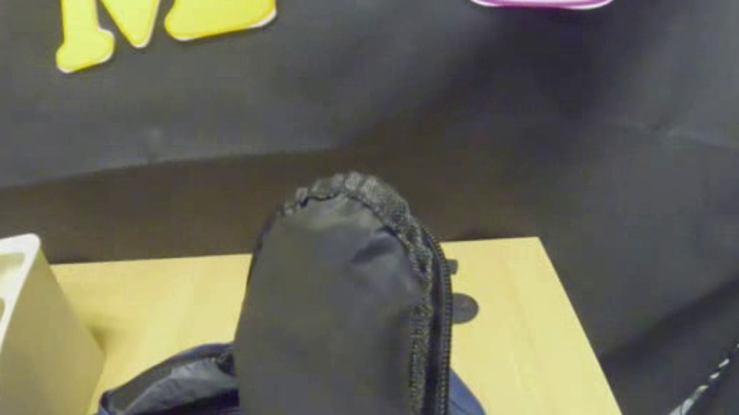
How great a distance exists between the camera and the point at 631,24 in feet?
1.513

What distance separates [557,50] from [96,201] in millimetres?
711

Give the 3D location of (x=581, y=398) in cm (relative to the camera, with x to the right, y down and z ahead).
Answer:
(21.7, 21.8, 41.1)

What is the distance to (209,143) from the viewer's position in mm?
617

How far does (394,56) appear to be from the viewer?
1.746 feet

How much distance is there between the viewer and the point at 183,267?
2.340ft

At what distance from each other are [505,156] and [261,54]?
34.3cm

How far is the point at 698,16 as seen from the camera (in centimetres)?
43.5

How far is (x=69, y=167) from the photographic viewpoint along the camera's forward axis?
654 millimetres

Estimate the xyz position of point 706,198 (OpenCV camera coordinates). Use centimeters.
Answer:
(47.8, -3.8, 55.5)

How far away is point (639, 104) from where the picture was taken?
0.517 m

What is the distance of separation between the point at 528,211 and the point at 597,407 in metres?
0.334

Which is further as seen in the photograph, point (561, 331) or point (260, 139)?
point (260, 139)

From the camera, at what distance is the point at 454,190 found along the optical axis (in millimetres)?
638

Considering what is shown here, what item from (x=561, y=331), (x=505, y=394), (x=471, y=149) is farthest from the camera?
(x=471, y=149)

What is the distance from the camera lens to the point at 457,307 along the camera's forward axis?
567 millimetres

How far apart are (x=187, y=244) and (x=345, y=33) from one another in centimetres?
44.3

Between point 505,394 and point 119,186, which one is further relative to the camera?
point 119,186

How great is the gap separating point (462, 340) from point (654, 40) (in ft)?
1.564

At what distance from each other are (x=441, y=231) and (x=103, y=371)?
529 millimetres

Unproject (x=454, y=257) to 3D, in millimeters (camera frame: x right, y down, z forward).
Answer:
(122, 80, 666)

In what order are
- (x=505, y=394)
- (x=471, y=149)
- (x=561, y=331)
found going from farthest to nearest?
1. (x=471, y=149)
2. (x=561, y=331)
3. (x=505, y=394)

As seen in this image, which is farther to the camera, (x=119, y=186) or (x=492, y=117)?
(x=119, y=186)
